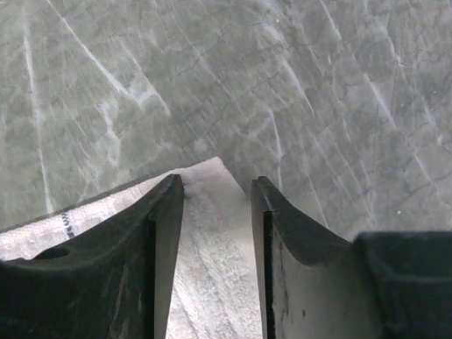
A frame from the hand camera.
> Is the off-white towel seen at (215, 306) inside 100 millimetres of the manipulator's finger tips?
yes
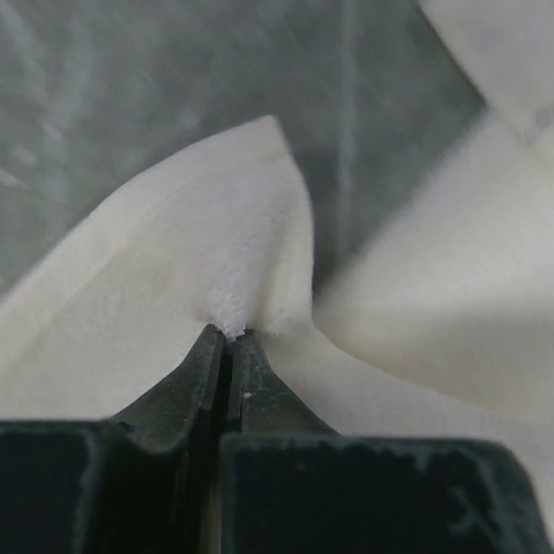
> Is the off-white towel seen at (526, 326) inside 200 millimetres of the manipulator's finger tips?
yes
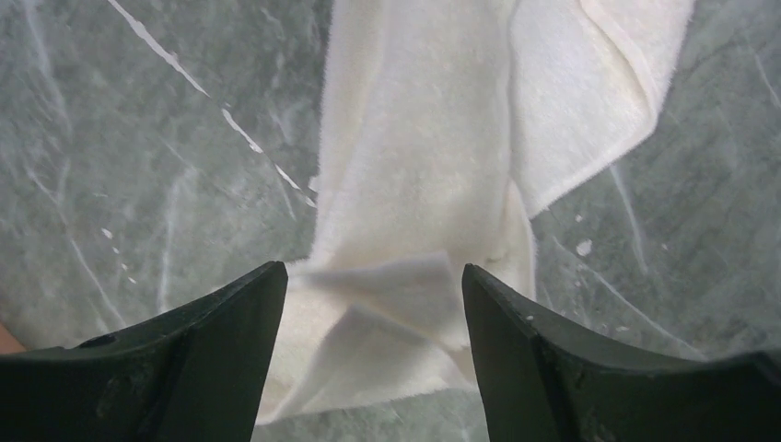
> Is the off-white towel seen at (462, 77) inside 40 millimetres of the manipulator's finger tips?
no
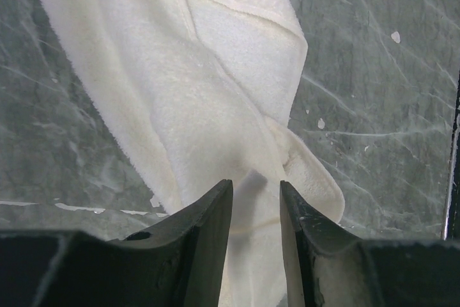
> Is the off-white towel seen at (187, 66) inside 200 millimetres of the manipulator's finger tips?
yes
